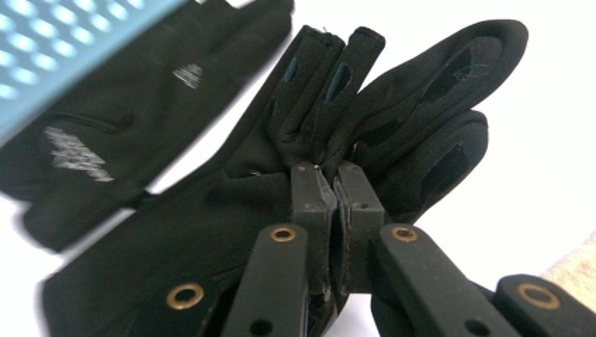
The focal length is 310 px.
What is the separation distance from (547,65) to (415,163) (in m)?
0.134

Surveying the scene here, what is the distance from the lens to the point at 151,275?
0.425 ft

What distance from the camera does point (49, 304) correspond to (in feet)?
0.434

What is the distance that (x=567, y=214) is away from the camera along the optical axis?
0.137 meters

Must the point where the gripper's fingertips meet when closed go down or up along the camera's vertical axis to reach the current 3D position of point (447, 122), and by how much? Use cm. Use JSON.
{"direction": "up", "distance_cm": 2.2}

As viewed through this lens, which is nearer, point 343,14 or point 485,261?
point 485,261

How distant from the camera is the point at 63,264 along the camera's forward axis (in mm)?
149

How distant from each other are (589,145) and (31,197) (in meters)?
0.292

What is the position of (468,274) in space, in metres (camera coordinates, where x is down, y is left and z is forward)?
(0.046, -0.074, 0.131)

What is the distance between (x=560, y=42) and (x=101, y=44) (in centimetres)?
30.1

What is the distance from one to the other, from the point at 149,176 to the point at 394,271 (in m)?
0.150

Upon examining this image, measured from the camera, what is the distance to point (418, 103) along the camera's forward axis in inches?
4.13

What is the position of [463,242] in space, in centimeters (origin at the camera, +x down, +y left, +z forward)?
(3.3, -7.5, 13.7)

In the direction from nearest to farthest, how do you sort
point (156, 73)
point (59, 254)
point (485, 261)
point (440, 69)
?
1. point (440, 69)
2. point (485, 261)
3. point (59, 254)
4. point (156, 73)

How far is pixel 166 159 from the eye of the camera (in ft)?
0.569

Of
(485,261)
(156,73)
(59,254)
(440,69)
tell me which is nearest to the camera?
(440,69)

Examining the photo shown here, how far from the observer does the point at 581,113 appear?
0.159 m

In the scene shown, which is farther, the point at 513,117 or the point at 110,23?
the point at 110,23

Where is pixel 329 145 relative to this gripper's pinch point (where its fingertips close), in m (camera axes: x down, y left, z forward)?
(-0.016, -0.004, 0.011)

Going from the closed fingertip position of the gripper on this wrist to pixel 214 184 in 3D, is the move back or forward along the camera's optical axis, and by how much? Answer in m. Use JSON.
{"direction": "forward", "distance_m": 0.047}

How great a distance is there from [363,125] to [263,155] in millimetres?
54

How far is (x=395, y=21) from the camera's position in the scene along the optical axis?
205mm

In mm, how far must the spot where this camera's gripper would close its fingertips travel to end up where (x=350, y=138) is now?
23

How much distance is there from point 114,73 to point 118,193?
8.9 cm

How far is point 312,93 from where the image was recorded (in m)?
0.127

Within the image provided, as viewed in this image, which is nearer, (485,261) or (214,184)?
(485,261)

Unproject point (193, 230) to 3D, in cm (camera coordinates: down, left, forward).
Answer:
(2.9, 4.8, 14.1)
